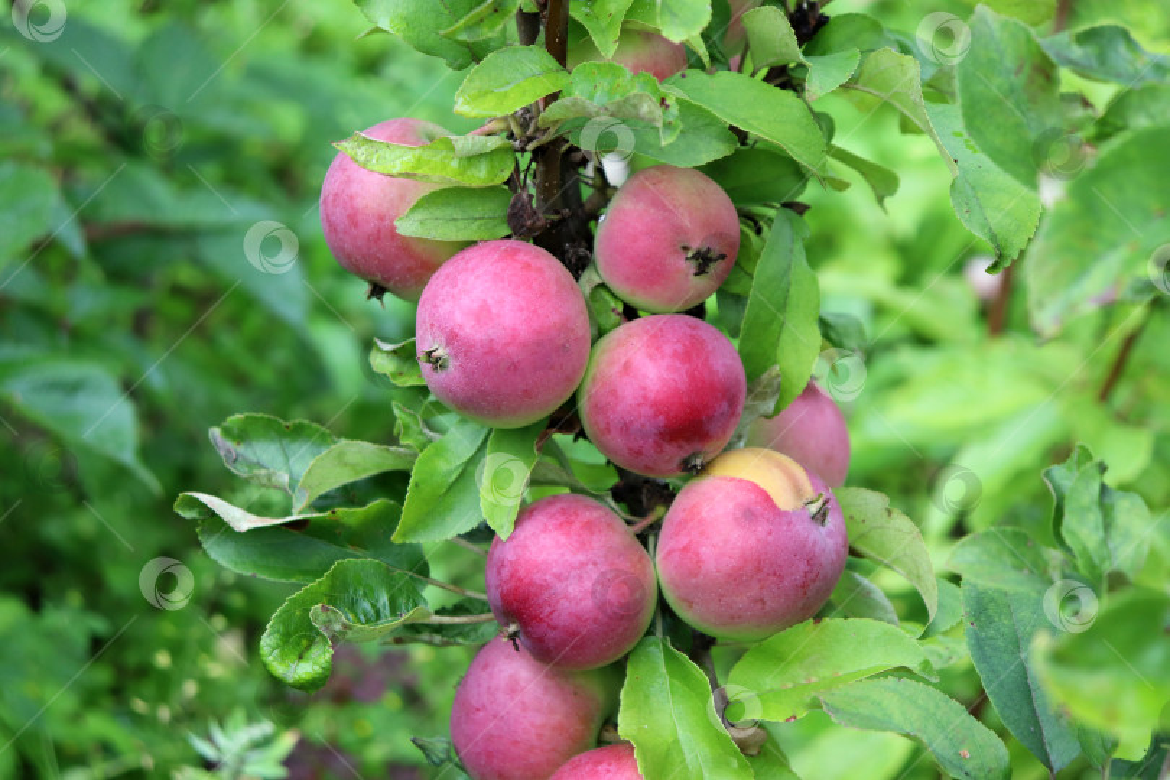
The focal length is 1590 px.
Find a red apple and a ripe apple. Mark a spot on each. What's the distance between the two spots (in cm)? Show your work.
Red apple: pixel (503, 334), depth ≈ 49.4 cm
Ripe apple: pixel (751, 546), depth ≈ 50.5 cm
Difference across the image ≈ 10.3 cm
Depth difference = 50.5 − 49.4 = 1.1 cm
Total distance = √(difference across the image² + depth difference²) = √(10.3² + 1.1²) = 10.4 cm
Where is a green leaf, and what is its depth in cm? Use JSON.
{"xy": [306, 543], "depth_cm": 56.7}
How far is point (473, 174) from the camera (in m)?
0.503
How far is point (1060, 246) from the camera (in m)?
0.384
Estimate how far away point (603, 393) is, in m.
0.518
